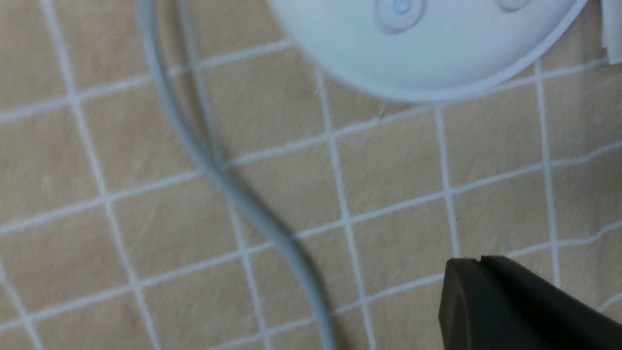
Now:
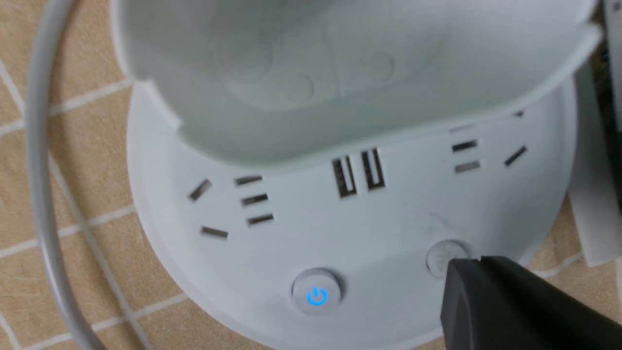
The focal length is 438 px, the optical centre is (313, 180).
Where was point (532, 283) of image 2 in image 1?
on the gripper
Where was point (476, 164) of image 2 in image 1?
out of view
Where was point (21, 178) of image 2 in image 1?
out of view
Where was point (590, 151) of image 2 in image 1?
out of view
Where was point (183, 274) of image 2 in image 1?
out of view
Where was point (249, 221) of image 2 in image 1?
out of view
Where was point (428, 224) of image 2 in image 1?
out of view
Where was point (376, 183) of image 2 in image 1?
out of view
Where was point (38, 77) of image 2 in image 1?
out of view
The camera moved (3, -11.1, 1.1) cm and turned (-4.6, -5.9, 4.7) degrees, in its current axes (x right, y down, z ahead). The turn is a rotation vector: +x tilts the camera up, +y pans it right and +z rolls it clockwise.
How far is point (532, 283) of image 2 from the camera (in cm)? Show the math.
In image 1: it moves with the camera, so can't triangulate
Depth by eye ≈ 9.9 cm
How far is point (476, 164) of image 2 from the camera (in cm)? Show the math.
In image 1: out of view, so can't triangulate
Depth by eye ≈ 13.7 cm
